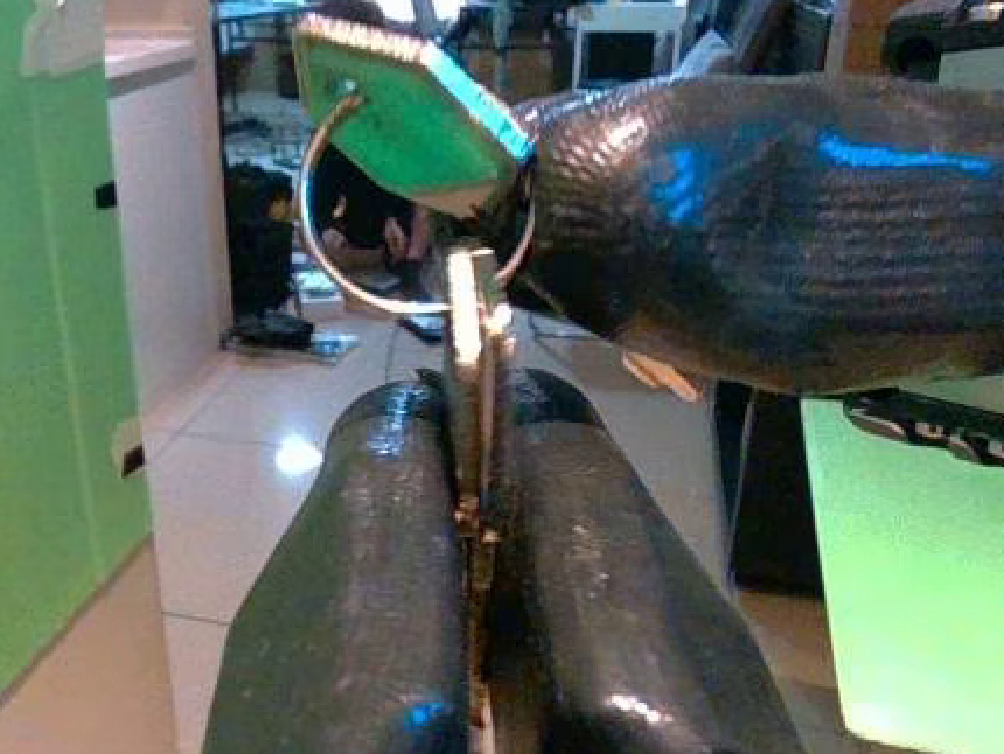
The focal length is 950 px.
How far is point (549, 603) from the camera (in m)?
0.064
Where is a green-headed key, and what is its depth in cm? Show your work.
Position in the image: (430, 136)
Opposite edges: (300, 21), (499, 194)
Size in the image = √((499 − 300)² + (194 − 21)²) = 264 px
Real size ≈ 2.1 cm
Depth = focal length × real size ÷ size in the image = 950 × 2.1 ÷ 264 = 7.6 cm
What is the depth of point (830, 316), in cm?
8.2
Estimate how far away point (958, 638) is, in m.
0.555
